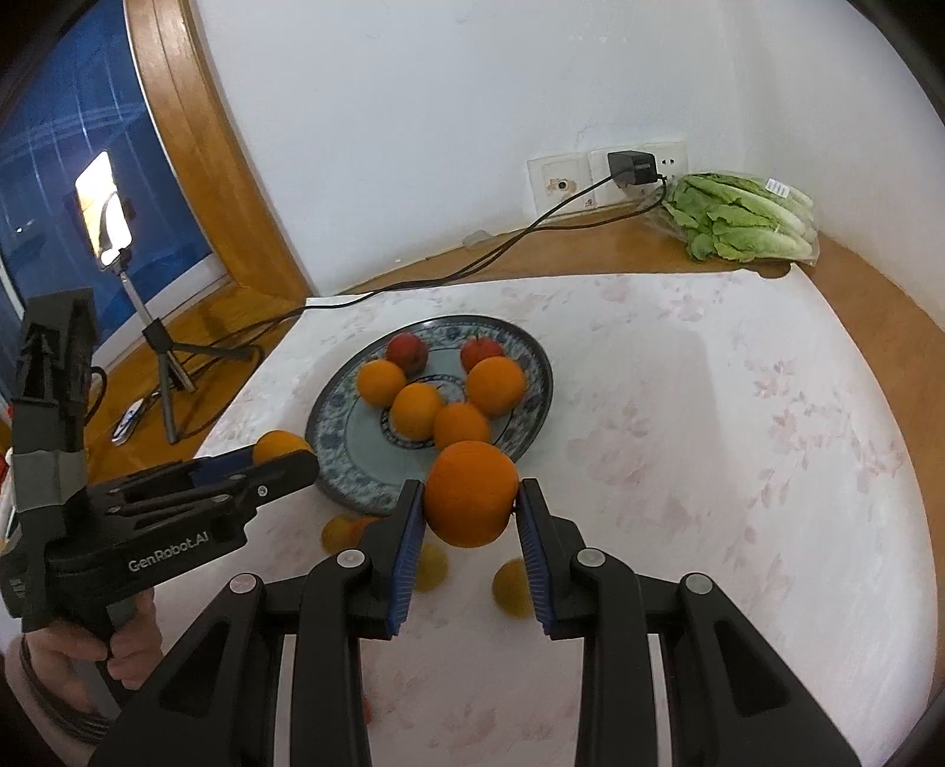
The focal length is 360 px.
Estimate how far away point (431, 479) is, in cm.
11.2
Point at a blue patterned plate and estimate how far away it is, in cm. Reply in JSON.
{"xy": [365, 462], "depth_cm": 22.7}
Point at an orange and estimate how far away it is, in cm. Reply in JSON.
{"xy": [471, 491], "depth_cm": 10.5}
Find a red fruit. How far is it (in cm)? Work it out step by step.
Position in the image: (408, 353)
Endpoints: (391, 339), (425, 366)
Size in pixels = √((425 − 391)² + (366 − 339)²) = 43 px
Physical size ≈ 3.3 cm
Depth = focal length × physical size / size in pixels = 360 × 3.3 / 43 = 27.6 cm
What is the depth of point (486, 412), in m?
0.213
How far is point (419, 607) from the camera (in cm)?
15.7
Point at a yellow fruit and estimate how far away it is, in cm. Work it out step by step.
Position in the image: (378, 382)
Endpoints: (365, 401), (393, 362)
Size in pixels = √((393 − 365)² + (401 − 362)²) = 48 px
Physical size ≈ 3.3 cm
Depth = focal length × physical size / size in pixels = 360 × 3.3 / 48 = 24.8 cm
